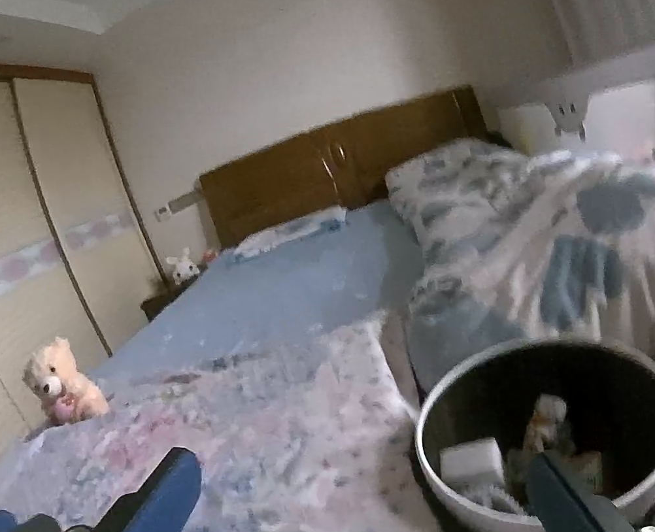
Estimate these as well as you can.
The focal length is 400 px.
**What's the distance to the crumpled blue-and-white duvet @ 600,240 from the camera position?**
around 41.3 cm

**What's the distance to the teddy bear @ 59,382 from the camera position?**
around 65.6 cm

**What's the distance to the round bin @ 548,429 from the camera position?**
around 27.3 cm

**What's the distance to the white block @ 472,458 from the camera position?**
around 27.9 cm

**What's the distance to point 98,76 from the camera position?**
around 244.9 cm

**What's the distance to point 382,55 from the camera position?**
around 222.0 cm

